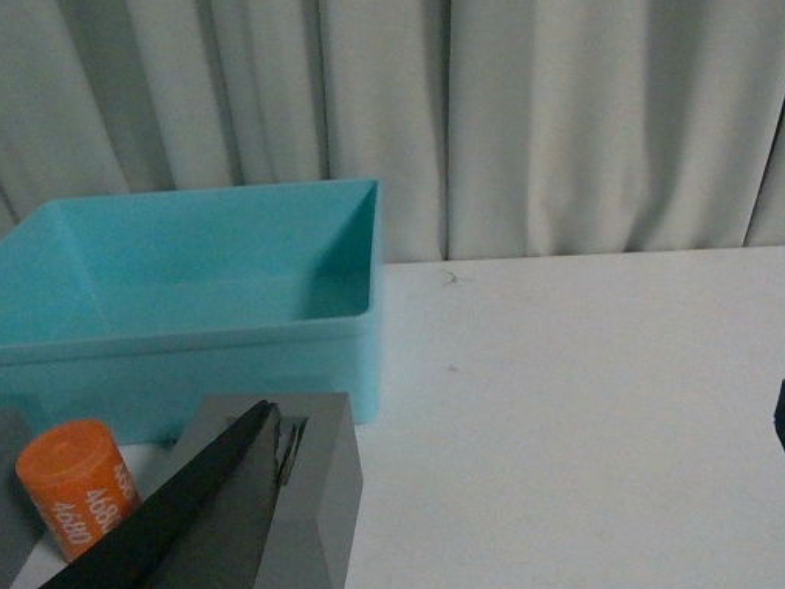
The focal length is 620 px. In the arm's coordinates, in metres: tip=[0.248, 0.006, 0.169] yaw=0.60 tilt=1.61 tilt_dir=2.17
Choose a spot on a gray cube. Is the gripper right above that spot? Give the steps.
Gray cube: at (0, 527)
Going straight down, the gripper lands: below the picture
Gap right in the picture ≈ -0.278 m
Gap up in the picture ≈ 0.164 m
Picture right, in the arm's axes = (cos(yaw), sin(yaw)) = (cos(0.60), sin(0.60)) = (0.825, 0.565)
Picture up, in the arm's axes = (-sin(yaw), cos(yaw)) = (-0.565, 0.825)
Move = gap right × picture right + gap up × picture up = -0.278 × (0.825, 0.565) + 0.164 × (-0.565, 0.825) = (-0.322, -0.022) m
New position = tip + move = (0.248, 0.006) + (-0.322, -0.022) = (-0.074, -0.016) m
Length of the move = √((-0.322)² + (-0.022)²) = 0.323 m
Lined up (within 0.02 m)? 0.323 ≥ 0.02, so no
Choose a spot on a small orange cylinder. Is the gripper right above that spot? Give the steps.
Small orange cylinder: at (73, 473)
Going straight down, the gripper lands: below the picture
Gap right in the picture ≈ -0.217 m
Gap up in the picture ≈ 0.157 m
Picture right, in the arm's axes = (cos(yaw), sin(yaw)) = (cos(0.60), sin(0.60)) = (0.825, 0.565)
Picture up, in the arm's axes = (-sin(yaw), cos(yaw)) = (-0.565, 0.825)
Move = gap right × picture right + gap up × picture up = -0.217 × (0.825, 0.565) + 0.157 × (-0.565, 0.825) = (-0.268, 0.007) m
New position = tip + move = (0.248, 0.006) + (-0.268, 0.007) = (-0.020, 0.013) m
Length of the move = √((-0.268)² + 0.007²) = 0.268 m
Lined up (within 0.02 m)? 0.268 ≥ 0.02, so no
